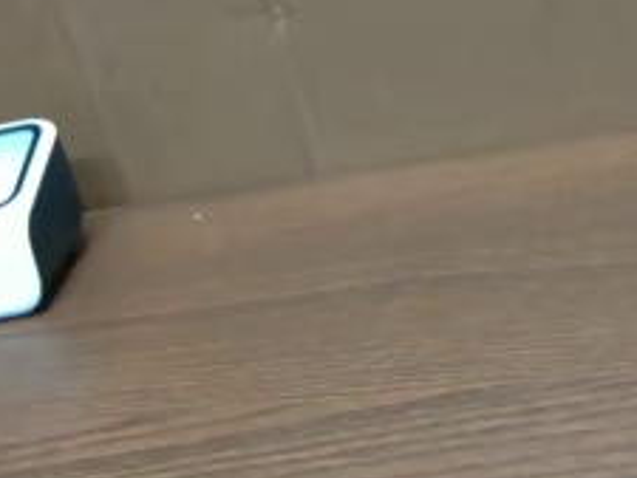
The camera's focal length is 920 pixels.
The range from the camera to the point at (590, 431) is 14.4 in.
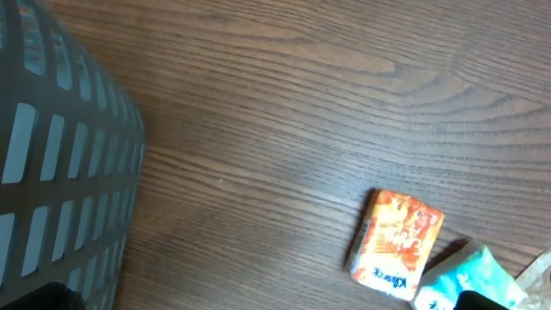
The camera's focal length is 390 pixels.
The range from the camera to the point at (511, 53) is 13.4 in.
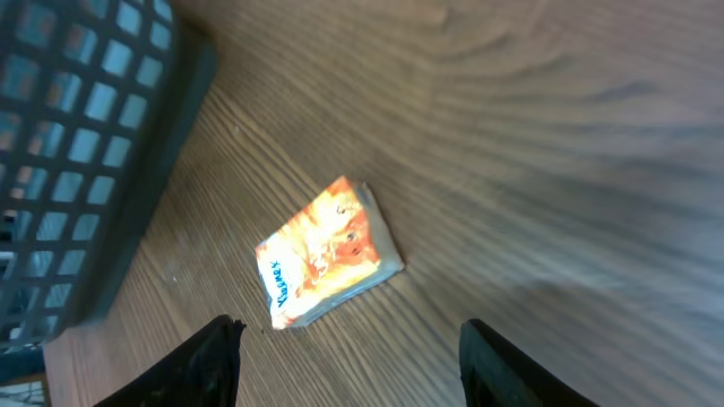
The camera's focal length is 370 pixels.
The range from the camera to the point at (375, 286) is 7.6 in.
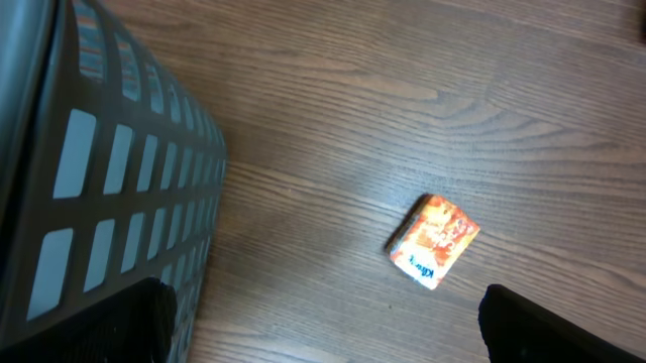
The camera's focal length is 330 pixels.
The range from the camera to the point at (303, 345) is 13.1 in.
